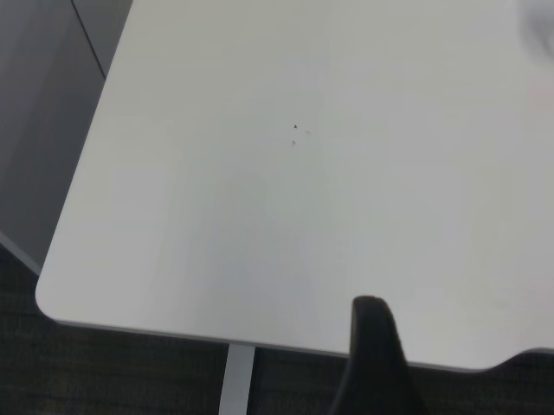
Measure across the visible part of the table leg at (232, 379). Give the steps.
True size ≈ 5.8 cm
Endpoints: (224, 378), (249, 382)
Size in the image = sqrt((249 - 224)^2 + (382 - 378)^2) = 25 px
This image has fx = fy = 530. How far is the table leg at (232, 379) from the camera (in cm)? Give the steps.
Distance from the camera = focal length * true size / size in the image = 530 * 5.8 / 25 = 123.0 cm
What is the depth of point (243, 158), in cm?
54.4
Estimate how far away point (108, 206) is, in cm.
52.0
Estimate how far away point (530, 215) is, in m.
0.513
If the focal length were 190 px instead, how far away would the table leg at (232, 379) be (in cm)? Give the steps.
Distance from the camera = focal length * true size / size in the image = 190 * 5.8 / 25 = 44.1 cm
